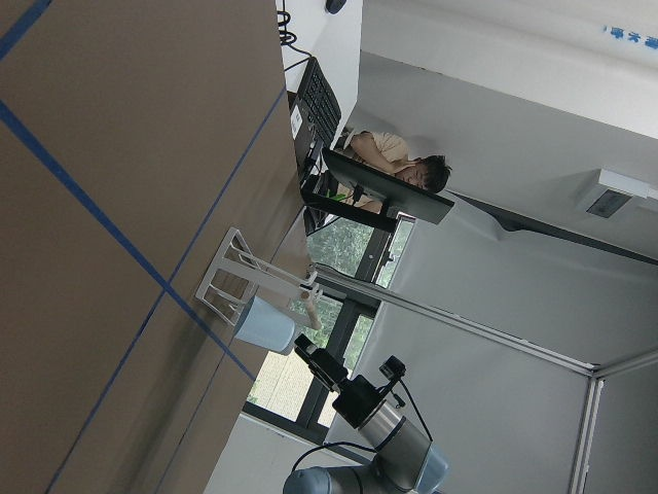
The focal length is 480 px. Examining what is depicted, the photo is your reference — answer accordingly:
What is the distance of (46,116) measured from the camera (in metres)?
0.38

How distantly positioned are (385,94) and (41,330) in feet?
7.68

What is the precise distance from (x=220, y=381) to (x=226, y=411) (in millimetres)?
178

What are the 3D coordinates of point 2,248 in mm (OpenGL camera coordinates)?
(-260, 1, -378)

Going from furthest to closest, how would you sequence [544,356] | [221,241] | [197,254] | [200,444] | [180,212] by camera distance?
1. [544,356]
2. [200,444]
3. [221,241]
4. [197,254]
5. [180,212]

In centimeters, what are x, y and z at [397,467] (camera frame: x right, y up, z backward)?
(10.3, -33.2, -72.9)

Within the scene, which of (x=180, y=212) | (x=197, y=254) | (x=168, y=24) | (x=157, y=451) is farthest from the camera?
(x=157, y=451)

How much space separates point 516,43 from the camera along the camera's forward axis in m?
2.30

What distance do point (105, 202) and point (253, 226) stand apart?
1.458 feet

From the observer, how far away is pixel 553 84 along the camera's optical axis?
7.296 ft

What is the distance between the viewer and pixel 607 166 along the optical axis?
2388 mm

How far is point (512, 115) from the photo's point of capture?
91.81 inches

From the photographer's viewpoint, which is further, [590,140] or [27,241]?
[590,140]

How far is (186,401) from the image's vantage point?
2.960ft

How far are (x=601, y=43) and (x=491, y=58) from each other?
492mm

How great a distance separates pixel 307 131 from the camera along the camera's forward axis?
1.16 meters

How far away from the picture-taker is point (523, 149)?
98.85 inches

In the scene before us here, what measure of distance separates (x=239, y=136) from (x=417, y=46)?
6.236 feet

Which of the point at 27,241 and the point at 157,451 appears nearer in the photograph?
the point at 27,241

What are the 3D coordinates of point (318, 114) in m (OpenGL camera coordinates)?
(-0.032, 0.379, -1.344)

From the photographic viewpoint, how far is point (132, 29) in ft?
1.41

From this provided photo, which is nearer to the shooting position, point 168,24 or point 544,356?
point 168,24

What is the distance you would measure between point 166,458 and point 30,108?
751 mm
